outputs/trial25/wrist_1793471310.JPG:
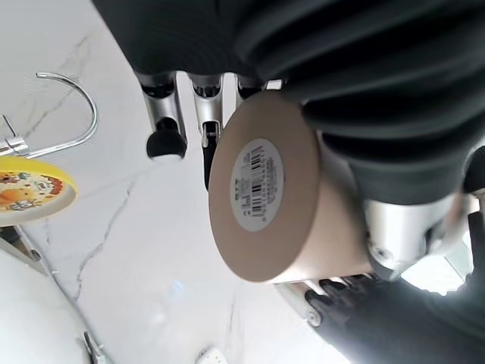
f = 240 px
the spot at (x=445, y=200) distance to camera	0.068 meters
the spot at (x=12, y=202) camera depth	0.386 meters
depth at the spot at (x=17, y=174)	0.333 meters
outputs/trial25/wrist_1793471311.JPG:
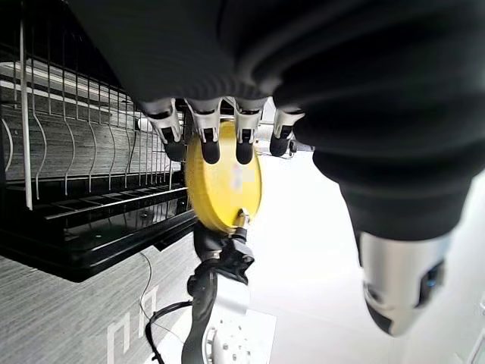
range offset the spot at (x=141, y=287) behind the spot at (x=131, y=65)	1.283 meters
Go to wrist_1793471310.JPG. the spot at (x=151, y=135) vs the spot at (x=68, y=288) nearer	the spot at (x=151, y=135)
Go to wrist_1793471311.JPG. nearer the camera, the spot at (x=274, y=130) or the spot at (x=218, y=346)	the spot at (x=274, y=130)
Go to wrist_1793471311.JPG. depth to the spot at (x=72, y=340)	0.969 meters
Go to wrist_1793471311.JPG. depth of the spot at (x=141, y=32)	0.061 meters
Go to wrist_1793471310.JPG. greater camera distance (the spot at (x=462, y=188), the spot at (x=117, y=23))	the spot at (x=462, y=188)
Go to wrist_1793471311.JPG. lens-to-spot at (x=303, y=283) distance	1.547 meters
